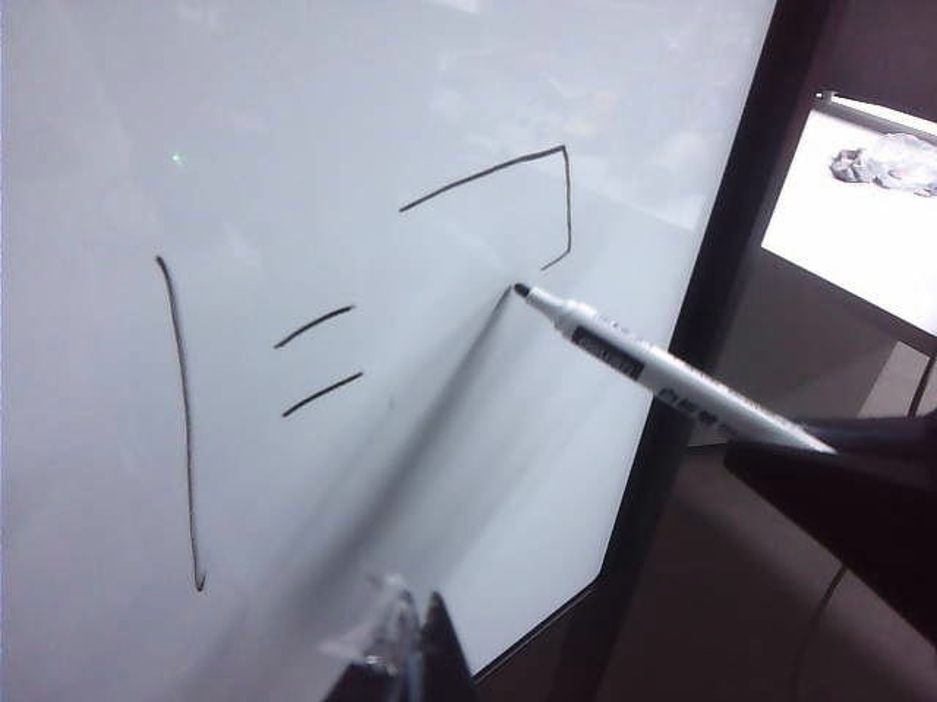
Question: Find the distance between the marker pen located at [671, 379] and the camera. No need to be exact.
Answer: 9 in or so.

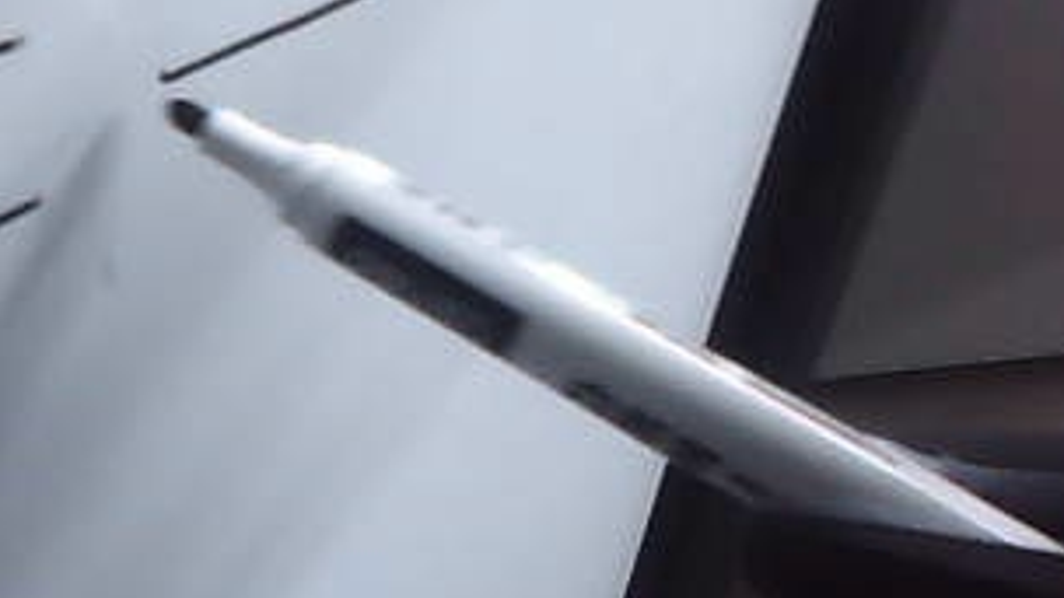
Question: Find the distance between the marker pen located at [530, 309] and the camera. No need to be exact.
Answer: 8 in or so.

